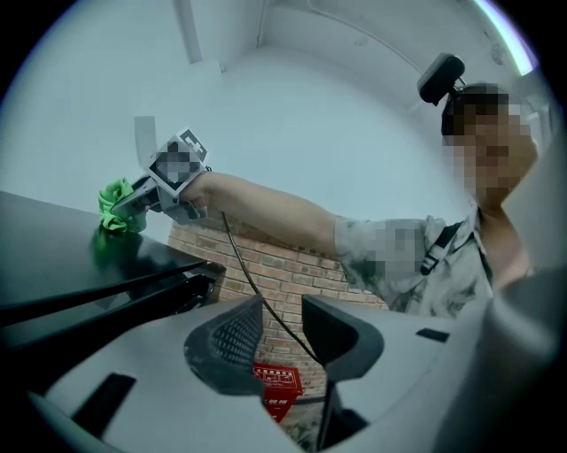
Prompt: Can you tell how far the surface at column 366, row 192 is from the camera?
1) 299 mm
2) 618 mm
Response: 2

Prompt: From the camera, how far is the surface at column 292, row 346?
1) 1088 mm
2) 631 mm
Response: 2

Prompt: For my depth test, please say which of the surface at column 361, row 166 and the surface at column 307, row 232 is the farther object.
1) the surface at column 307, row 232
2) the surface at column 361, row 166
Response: 2

